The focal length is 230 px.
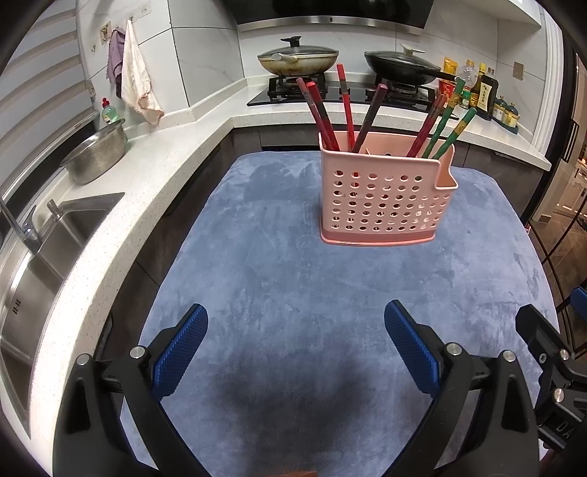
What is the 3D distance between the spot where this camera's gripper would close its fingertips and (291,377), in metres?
0.14

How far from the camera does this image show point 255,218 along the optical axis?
14.57 inches

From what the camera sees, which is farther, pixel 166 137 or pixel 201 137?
pixel 166 137

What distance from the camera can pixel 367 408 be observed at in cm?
17.7

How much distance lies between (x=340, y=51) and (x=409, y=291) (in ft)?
3.72

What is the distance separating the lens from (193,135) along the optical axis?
1.730ft

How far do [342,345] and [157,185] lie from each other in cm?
40.9

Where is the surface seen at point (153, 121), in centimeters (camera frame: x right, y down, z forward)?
(-48.8, -40.6, 59.6)

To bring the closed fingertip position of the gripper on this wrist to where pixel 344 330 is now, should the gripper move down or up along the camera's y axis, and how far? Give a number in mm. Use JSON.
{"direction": "down", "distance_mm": 72}

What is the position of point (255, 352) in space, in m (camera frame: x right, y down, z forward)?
(-0.043, 0.130, 0.231)

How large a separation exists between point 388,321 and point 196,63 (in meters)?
0.88

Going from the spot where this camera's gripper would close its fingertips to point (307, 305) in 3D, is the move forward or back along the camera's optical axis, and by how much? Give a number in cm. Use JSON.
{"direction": "forward", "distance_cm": 13.5}

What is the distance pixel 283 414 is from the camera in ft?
0.60

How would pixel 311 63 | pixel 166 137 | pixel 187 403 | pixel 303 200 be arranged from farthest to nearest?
pixel 311 63, pixel 166 137, pixel 303 200, pixel 187 403

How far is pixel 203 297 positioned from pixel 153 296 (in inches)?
6.79

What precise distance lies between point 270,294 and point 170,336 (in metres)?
0.21

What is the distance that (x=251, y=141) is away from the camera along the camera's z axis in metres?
0.67

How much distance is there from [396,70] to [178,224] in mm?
859

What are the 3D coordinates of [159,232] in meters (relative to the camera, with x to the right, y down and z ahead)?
(-0.257, -0.011, 0.375)

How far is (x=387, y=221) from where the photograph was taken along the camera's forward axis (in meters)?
0.28

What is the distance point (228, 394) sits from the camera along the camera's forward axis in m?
0.20

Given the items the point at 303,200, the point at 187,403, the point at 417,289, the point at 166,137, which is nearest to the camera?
the point at 187,403

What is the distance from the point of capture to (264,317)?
25.9 cm

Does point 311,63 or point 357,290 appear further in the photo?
point 311,63

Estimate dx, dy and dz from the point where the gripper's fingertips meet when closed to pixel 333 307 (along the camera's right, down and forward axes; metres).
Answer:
(0.047, 0.049, 0.130)

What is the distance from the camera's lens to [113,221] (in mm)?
312

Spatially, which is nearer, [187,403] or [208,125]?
[187,403]
